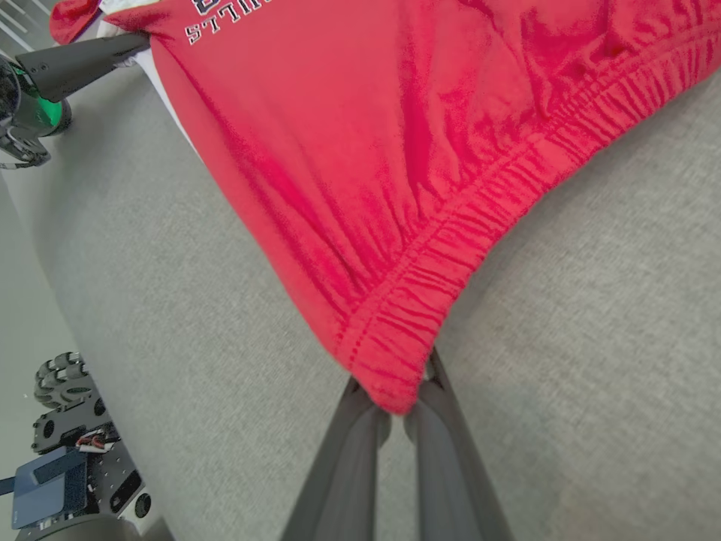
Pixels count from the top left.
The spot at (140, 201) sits 24.1cm from the camera.
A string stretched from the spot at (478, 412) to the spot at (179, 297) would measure 15.4cm.
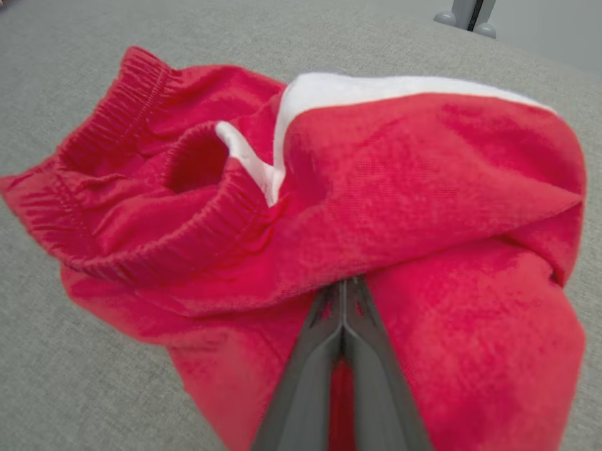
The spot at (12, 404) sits 11.5cm from the camera.
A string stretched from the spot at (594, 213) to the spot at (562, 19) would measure 49.2cm.
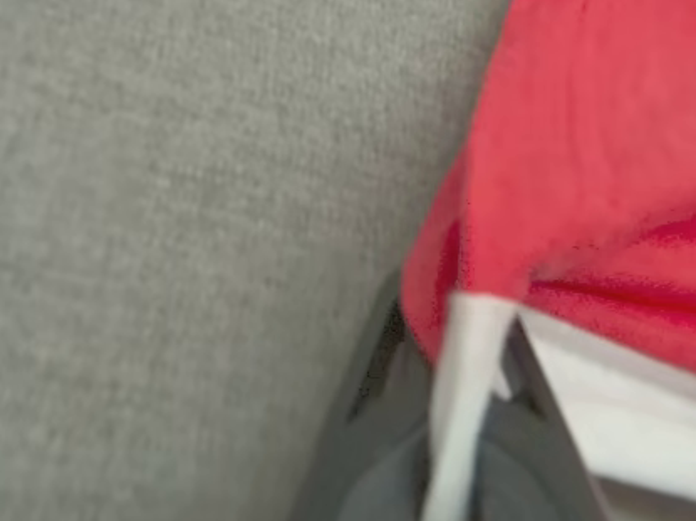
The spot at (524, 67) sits 13.9cm from the camera.
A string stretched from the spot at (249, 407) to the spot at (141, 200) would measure 3.0cm.
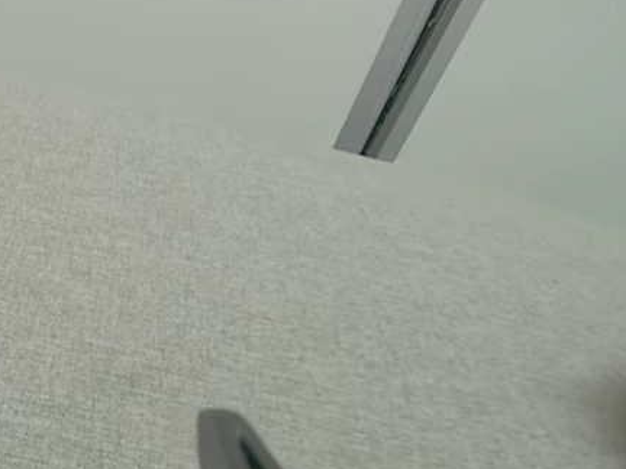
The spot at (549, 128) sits 83.3cm from the camera.
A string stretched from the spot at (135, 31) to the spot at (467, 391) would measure 56.9cm.
